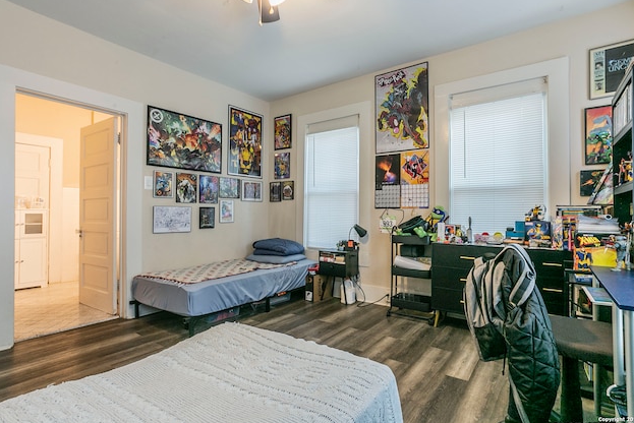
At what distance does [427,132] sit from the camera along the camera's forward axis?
374 cm

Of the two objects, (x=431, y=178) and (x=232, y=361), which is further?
(x=431, y=178)

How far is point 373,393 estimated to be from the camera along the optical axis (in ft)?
3.42

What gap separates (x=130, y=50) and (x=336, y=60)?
2.29 metres

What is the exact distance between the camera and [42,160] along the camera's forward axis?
16.6 feet

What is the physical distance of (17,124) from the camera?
4853 mm

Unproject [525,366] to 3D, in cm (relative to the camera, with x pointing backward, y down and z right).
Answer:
(-136, 66, 89)

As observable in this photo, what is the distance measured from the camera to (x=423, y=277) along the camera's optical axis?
3394 millimetres

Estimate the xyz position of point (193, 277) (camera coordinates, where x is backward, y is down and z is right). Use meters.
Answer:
(-3.37, 0.69, -1.30)

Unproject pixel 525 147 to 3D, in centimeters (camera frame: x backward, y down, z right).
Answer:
(-321, -63, 208)

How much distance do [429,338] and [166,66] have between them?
13.7ft

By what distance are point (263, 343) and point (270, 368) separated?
9.1 inches

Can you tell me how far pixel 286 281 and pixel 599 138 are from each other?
3.42 m

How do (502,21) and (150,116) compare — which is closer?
(502,21)

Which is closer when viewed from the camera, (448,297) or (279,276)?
(448,297)

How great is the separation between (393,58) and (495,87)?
116cm

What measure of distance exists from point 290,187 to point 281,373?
12.9ft

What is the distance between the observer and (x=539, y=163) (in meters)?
3.13

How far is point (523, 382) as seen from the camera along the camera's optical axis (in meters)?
1.37

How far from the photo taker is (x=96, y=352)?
261 centimetres

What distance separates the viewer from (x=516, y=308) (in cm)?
141

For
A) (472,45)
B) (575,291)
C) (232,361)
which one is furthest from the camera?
(472,45)

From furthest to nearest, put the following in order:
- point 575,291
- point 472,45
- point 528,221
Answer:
point 472,45 > point 528,221 > point 575,291
